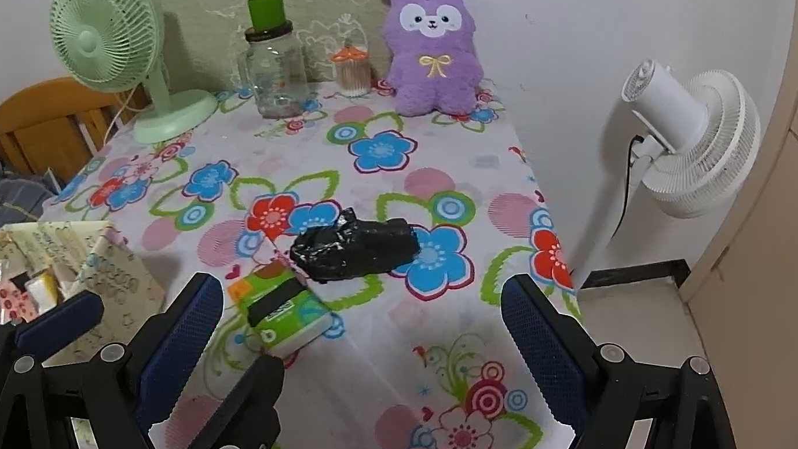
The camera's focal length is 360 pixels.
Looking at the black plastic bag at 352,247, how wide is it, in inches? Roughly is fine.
It measures about 2 inches.
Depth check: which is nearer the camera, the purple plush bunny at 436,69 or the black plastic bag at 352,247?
Looks like the black plastic bag.
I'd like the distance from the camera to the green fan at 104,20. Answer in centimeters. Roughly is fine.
Somewhere near 36 centimeters.
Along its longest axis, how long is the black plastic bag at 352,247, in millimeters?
close to 105 millimeters
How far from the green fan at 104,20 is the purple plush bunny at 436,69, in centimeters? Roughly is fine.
48 centimeters or so.
